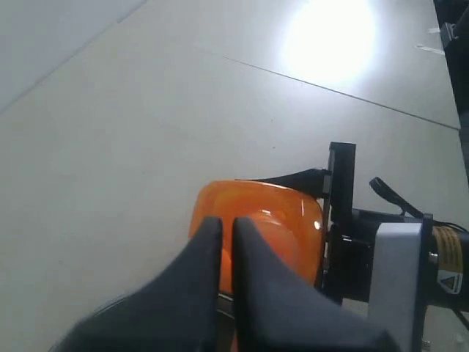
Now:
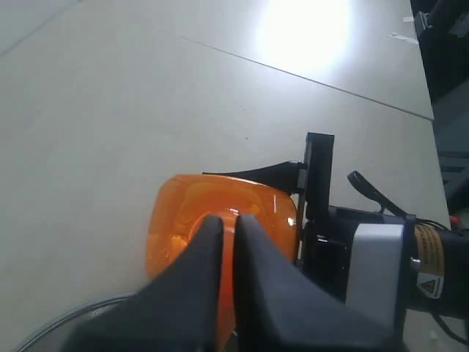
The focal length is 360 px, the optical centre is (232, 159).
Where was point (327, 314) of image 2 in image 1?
on the gripper
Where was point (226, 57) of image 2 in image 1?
[254, 71]
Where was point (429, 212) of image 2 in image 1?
[455, 219]
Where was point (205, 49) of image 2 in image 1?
[234, 63]
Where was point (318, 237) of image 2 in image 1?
[343, 237]
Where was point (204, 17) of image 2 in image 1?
[233, 33]
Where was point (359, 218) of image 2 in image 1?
[381, 220]
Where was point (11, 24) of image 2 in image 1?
[59, 44]
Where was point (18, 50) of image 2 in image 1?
[65, 67]
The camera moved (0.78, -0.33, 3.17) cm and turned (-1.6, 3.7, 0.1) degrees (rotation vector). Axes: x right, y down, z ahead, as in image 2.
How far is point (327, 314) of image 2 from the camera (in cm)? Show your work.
Match in image 1: it moves with the camera, so can't triangulate
Depth by eye ≈ 6.2 cm
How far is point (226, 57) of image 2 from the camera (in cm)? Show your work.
Match in image 1: (254, 71)
Lens distortion: small
With the camera's turn undone = (254, 71) rotated by (1.6, -3.7, -0.1) degrees = (231, 60)
Parallax in x = 231 − 226 = 5 px, too small to triangulate
Depth by eye ≈ 67.7 cm
